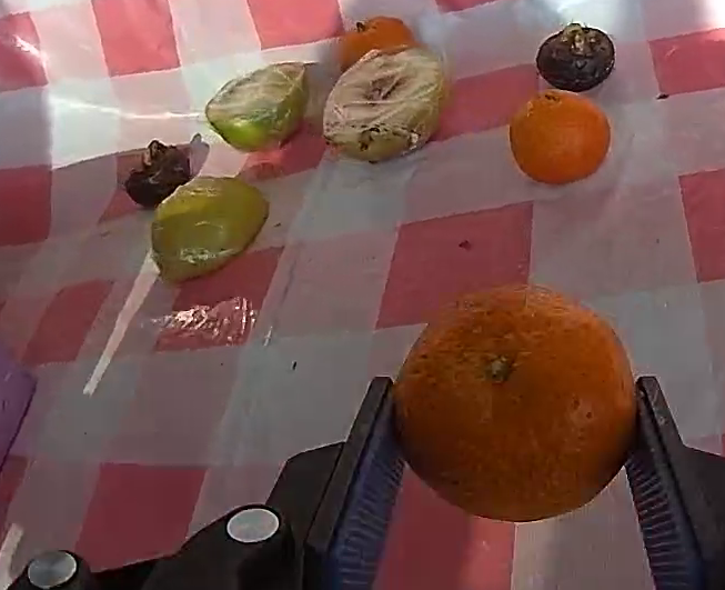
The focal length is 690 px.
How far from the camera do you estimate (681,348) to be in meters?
0.187

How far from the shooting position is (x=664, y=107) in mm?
264

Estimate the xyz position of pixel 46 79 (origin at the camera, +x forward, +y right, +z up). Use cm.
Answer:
(43.4, -23.2, 14.3)

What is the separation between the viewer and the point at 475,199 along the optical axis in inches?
10.80

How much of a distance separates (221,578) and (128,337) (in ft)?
0.852

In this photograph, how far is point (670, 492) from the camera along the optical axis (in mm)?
84

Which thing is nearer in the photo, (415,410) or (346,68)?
(415,410)

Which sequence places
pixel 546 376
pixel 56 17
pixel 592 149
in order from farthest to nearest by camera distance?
pixel 56 17, pixel 592 149, pixel 546 376

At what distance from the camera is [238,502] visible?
223 millimetres

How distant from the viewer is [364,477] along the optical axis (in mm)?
99

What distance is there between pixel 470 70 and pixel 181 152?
181mm

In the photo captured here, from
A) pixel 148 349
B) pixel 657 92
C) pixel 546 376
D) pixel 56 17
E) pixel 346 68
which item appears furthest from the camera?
pixel 56 17

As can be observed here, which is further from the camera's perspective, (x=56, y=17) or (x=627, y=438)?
(x=56, y=17)

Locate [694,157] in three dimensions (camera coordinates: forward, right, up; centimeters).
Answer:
(23.6, 12.6, 5.2)

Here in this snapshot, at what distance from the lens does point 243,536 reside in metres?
0.084

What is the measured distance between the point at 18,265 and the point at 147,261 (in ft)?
0.487

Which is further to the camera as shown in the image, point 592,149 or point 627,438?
point 592,149

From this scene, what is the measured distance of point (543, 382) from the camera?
0.328 ft

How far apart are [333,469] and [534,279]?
15.1 cm

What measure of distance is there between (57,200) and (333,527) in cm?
43.1

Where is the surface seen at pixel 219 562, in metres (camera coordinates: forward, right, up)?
(0.079, -0.019, -0.033)

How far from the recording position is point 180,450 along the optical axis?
0.251 meters

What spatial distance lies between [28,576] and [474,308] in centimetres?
8.2
